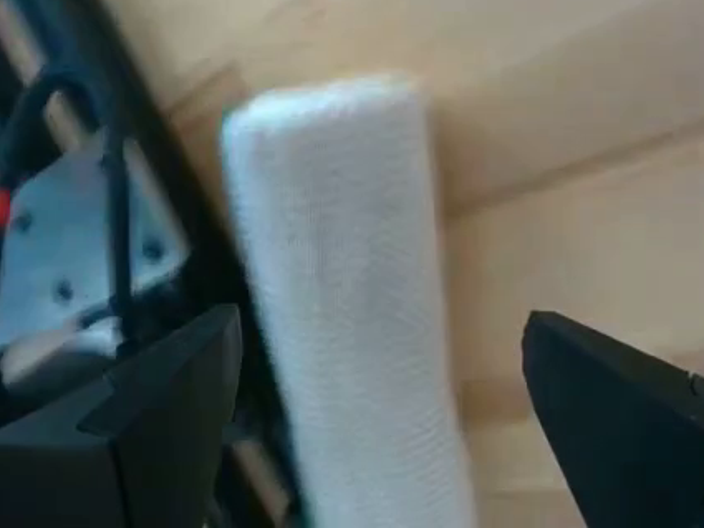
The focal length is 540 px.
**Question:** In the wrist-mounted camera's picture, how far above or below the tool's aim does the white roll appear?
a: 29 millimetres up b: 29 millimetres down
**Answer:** b

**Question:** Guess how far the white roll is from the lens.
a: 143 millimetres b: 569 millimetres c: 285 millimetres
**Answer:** a

